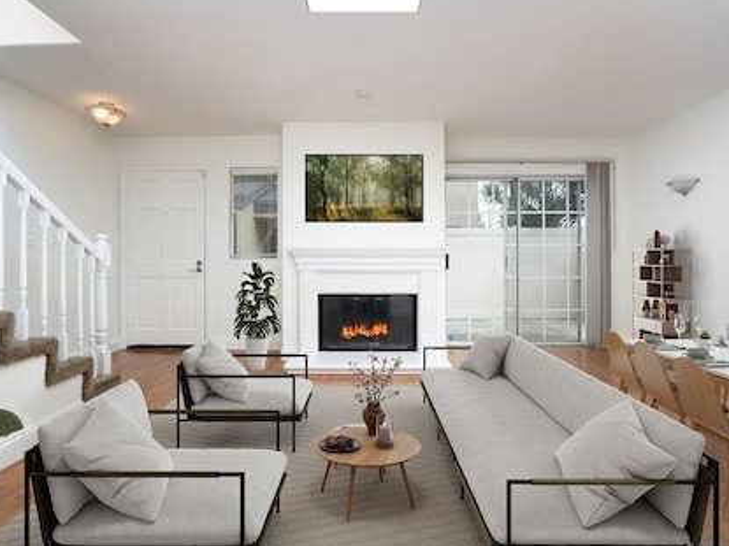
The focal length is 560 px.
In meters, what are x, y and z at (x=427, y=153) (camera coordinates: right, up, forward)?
(0.74, 1.39, 6.44)

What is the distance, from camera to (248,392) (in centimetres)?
385

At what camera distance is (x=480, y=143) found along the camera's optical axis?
7281 mm

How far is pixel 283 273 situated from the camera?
648cm

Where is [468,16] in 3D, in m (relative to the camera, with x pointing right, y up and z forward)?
(0.68, 1.67, 3.58)

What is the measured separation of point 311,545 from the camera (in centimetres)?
248

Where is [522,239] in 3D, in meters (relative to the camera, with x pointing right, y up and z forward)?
(2.13, 0.46, 7.50)

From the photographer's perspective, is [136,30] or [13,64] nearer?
[136,30]

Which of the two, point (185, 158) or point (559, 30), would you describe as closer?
point (559, 30)

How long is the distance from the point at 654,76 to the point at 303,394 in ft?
13.3

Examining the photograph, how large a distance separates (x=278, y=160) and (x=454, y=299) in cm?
298

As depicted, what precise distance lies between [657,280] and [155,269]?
6.22 meters

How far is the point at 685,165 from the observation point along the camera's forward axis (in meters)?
6.12

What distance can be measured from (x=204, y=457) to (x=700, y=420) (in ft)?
8.12

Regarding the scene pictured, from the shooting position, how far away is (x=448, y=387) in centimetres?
384

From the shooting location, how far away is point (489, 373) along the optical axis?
407cm

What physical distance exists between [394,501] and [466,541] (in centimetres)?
51

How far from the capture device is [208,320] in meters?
7.33

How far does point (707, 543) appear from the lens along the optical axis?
248 cm

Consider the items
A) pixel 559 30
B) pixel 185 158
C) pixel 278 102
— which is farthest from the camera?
pixel 185 158

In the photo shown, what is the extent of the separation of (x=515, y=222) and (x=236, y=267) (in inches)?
149

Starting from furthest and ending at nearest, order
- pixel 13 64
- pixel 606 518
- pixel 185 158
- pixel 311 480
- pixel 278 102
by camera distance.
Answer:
pixel 185 158 > pixel 278 102 > pixel 13 64 > pixel 311 480 > pixel 606 518

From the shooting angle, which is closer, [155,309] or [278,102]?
[278,102]
